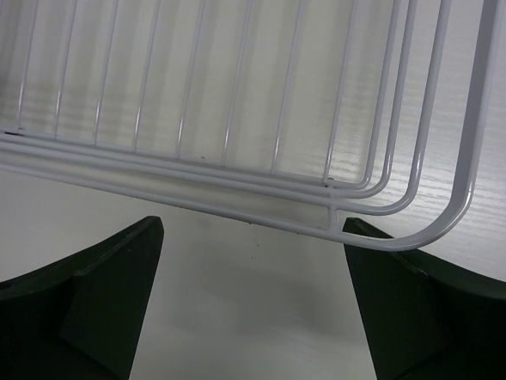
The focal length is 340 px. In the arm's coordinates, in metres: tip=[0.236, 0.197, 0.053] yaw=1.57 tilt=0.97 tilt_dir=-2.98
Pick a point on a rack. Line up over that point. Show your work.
Rack: pixel (94, 124)
Spot straight below the gripper: (276, 222)
Offset right in the image ≈ -0.132 m
Offset up in the image ≈ 0.071 m
Image right, in the arm's axes = (cos(yaw), sin(yaw)) = (cos(1.57), sin(1.57)) = (0.001, 1.000)
Image up, in the arm's axes = (-sin(yaw), cos(yaw)) = (-1.000, 0.001)
Move = offset right × image right + offset up × image up = -0.132 × (0.001, 1.000) + 0.071 × (-1.000, 0.001) = (-0.071, -0.132) m
New position = tip + move = (0.236, 0.197) + (-0.071, -0.132) = (0.165, 0.065) m
Length of the move = √((-0.071)² + (-0.132)²) = 0.150 m
Lined up before the move (within 0.02 m)? 0.150 ≥ 0.02, so no
